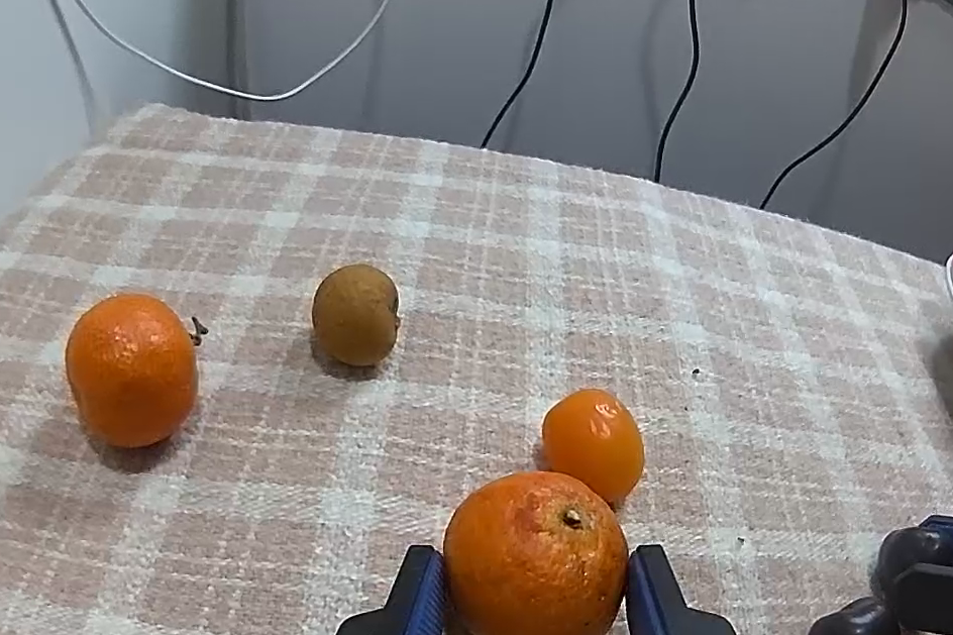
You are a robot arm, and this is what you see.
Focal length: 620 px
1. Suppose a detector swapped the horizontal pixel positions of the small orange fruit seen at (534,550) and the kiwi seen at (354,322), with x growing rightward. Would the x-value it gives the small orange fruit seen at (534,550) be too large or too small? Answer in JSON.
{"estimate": "too small"}
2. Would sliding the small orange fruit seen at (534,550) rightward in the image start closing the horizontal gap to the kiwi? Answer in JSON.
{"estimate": "no"}
